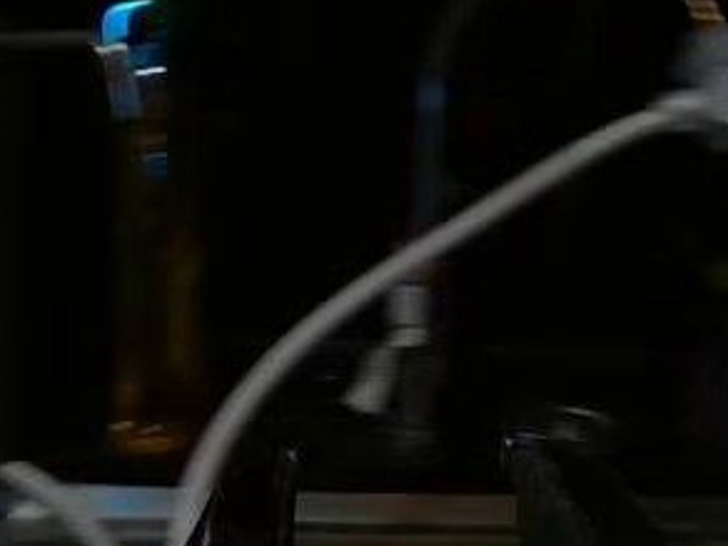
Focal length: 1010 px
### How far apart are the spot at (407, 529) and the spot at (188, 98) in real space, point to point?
Roughly 25.7 cm

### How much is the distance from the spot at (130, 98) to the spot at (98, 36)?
Roughly 2.9 cm

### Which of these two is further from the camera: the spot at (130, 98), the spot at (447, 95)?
The spot at (447, 95)

